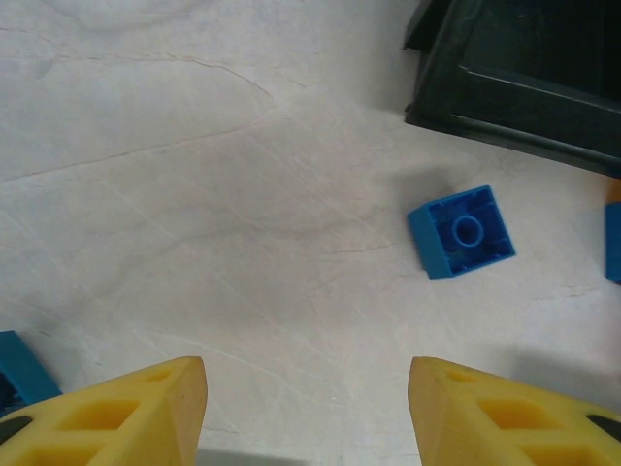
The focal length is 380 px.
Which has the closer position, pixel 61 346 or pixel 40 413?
pixel 40 413

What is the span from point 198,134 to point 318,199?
6.2 cm

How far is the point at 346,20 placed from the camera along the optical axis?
7.54 inches

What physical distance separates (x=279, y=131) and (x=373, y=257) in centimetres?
7.2

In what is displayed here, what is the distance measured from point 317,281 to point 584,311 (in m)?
0.131

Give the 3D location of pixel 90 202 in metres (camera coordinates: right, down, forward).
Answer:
(-0.090, -0.013, 0.160)

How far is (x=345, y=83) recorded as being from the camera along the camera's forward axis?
0.608 feet

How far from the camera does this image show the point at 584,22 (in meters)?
0.208

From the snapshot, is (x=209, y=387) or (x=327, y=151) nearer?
(x=209, y=387)

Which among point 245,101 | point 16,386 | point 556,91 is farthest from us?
point 245,101

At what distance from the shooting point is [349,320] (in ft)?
0.545

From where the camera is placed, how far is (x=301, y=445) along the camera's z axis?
0.155 metres

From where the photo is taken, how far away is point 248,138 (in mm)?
174

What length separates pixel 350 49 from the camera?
189 millimetres

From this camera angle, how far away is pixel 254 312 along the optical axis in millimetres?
161

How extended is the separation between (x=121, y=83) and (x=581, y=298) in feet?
0.784

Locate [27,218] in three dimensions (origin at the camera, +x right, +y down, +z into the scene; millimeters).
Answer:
(-114, -6, 155)

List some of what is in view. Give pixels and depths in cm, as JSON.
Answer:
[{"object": "small square blue brick", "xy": [461, 231], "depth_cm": 16.3}]
